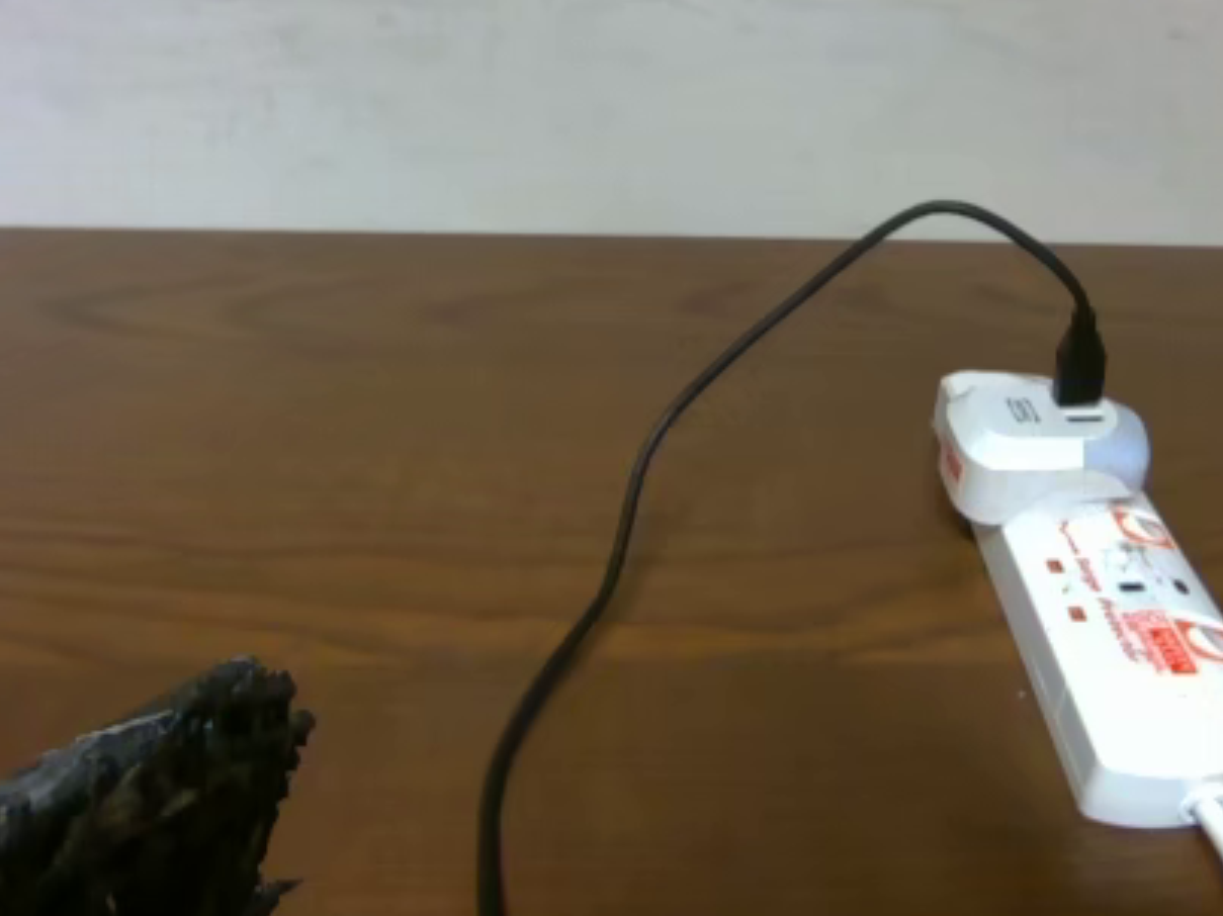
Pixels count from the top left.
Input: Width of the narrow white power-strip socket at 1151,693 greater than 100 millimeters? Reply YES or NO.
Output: NO
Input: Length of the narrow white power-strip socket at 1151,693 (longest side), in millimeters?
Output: 148 millimeters
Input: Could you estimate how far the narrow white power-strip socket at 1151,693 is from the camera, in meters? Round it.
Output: 0.28 meters
